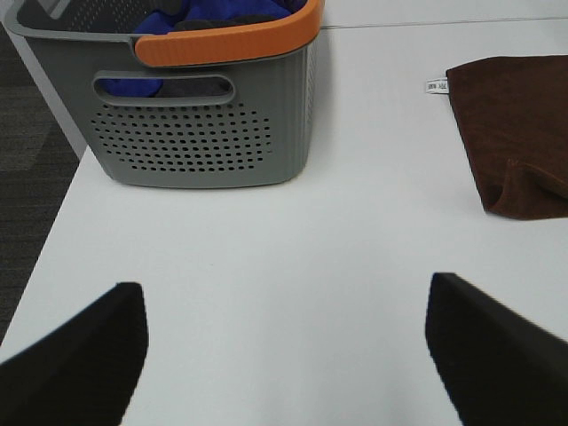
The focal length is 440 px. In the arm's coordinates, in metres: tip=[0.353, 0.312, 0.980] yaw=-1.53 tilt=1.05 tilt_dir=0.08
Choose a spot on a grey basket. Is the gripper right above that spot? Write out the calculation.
Grey basket: at (245, 137)
Going straight down, the gripper lands: below the image
Offset right in the image ≈ -0.043 m
Offset up in the image ≈ 0.254 m
Image right, in the arm's axes = (cos(yaw), sin(yaw)) = (cos(-1.53), sin(-1.53)) = (0.041, -0.999)
Image up, in the arm's axes = (-sin(yaw), cos(yaw)) = (0.999, 0.041)
Move = offset right × image right + offset up × image up = -0.043 × (0.041, -0.999) + 0.254 × (0.999, 0.041) = (0.252, 0.053) m
Target = tip + move = (0.353, 0.312) + (0.252, 0.053) = (0.605, 0.365) m
Length of the move = √(0.252² + 0.053²) = 0.258 m
Lined up (within 0.02 m)? 0.258 ≥ 0.02, so no
